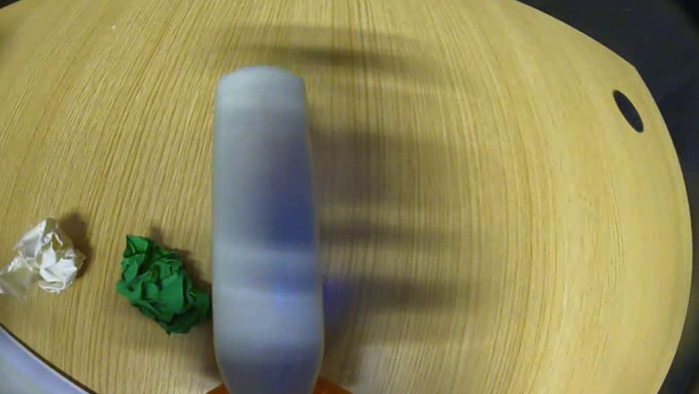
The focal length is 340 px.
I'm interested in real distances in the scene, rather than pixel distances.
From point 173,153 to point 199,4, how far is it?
0.15m

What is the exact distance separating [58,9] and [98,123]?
20.6cm

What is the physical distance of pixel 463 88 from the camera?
0.649ft

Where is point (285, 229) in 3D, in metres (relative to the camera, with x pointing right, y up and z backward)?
(-0.018, -0.010, -0.092)

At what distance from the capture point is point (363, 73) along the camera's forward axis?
0.616ft

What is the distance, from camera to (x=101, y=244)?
0.431 ft

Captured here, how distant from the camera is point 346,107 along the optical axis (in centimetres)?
17.7

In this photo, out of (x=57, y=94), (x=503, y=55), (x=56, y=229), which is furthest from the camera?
(x=503, y=55)

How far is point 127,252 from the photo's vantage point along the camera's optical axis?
118 mm

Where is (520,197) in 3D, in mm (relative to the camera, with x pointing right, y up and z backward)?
(104, 2, -180)

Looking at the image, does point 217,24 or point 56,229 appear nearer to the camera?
point 56,229

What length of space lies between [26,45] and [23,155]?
0.15 metres

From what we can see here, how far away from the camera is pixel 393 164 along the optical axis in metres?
0.17

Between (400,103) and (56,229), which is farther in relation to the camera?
(400,103)

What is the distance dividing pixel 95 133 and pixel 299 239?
0.15 meters

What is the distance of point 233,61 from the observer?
17.7cm

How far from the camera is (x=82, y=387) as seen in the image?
0.341 feet

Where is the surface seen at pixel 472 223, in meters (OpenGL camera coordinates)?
(0.067, -0.014, -0.169)

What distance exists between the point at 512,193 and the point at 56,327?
0.27m

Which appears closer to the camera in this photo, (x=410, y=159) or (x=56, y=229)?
(x=56, y=229)

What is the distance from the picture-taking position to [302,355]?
0.279 feet

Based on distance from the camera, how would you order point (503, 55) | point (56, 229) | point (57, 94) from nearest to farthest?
point (56, 229) < point (57, 94) < point (503, 55)

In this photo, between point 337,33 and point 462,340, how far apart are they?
0.22 meters
